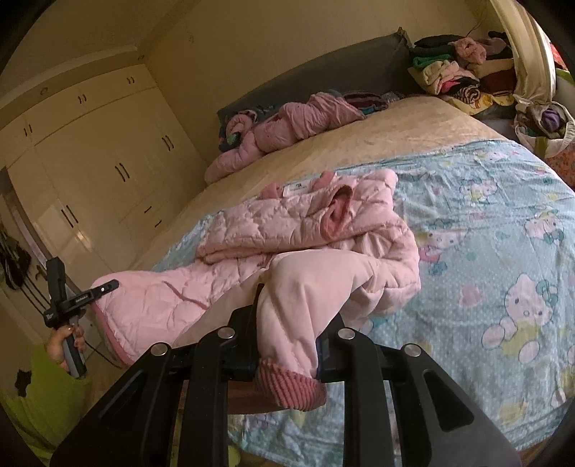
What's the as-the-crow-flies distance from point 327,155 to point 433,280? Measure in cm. 75.4
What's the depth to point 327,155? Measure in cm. 87.9
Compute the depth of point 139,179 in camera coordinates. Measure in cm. 207.3
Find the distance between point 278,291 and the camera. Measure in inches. 3.4
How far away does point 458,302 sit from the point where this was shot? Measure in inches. 7.8
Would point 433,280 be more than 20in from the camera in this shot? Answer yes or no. No.
